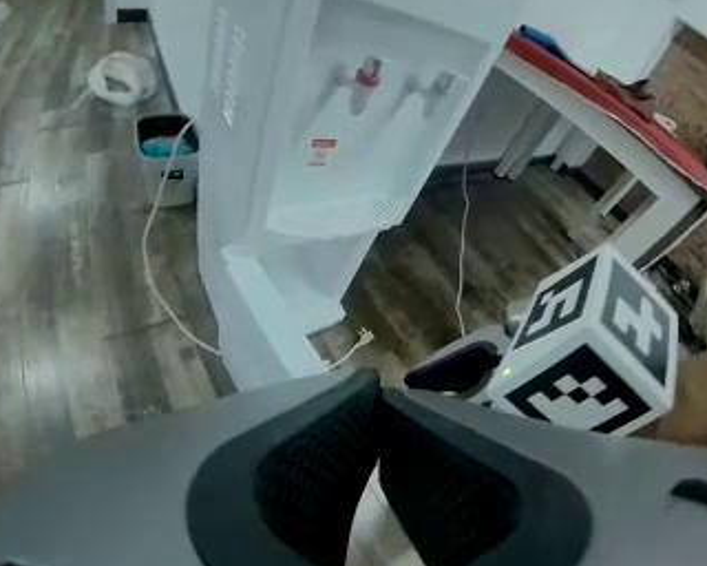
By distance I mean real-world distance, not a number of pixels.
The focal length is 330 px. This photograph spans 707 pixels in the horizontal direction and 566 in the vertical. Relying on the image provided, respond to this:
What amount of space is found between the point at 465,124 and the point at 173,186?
114.8 cm

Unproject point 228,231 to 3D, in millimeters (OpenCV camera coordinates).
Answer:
(-183, -73, 469)

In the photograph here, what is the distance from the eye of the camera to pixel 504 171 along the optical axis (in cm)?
173.6

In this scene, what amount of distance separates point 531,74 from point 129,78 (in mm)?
1545

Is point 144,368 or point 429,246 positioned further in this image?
point 429,246

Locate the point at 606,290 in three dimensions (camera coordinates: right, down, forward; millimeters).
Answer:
(117, 7, 132)

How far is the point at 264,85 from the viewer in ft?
0.870

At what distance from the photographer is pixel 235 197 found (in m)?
0.409

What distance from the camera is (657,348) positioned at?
125 mm

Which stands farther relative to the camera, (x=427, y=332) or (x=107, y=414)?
(x=427, y=332)

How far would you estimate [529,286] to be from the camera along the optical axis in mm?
1270

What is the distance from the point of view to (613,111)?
0.400m

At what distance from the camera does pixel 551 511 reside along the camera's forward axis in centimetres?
4.6

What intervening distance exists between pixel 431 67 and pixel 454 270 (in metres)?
0.910

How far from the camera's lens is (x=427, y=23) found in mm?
265

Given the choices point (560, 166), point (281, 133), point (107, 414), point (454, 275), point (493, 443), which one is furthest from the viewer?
point (560, 166)

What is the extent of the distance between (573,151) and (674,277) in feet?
3.967

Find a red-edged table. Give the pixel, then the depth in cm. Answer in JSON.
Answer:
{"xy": [617, 105], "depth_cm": 40.4}
